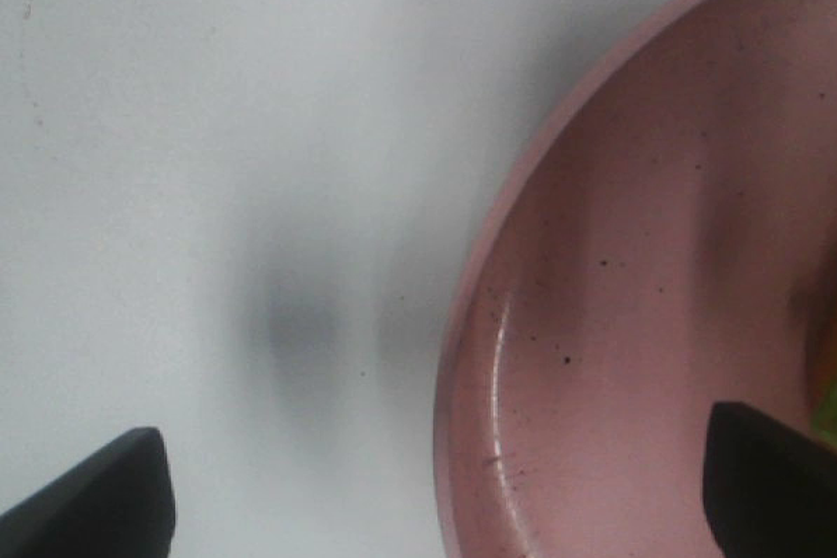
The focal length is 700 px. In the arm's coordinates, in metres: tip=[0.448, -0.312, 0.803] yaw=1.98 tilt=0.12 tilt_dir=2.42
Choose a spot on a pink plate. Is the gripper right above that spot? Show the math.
Pink plate: pixel (665, 243)
Where the gripper would land: (404, 367)
Error right in the picture ≈ 0.055 m
Error up in the picture ≈ 0.029 m
Picture right, in the arm's axes = (cos(yaw), sin(yaw)) = (cos(1.98), sin(1.98)) = (-0.398, 0.917)
Picture up, in the arm's axes = (-sin(yaw), cos(yaw)) = (-0.917, -0.398)
Move = error right · picture right + error up · picture up = 0.055 · (-0.398, 0.917) + 0.029 · (-0.917, -0.398) = (-0.048, 0.039) m
Target = tip + move = (0.448, -0.312) + (-0.048, 0.039) = (0.400, -0.273) m
Length of the move = √((-0.048)² + 0.039²) = 0.062 m
Lined up (within 0.02 m)? 0.062 ≥ 0.02, so no
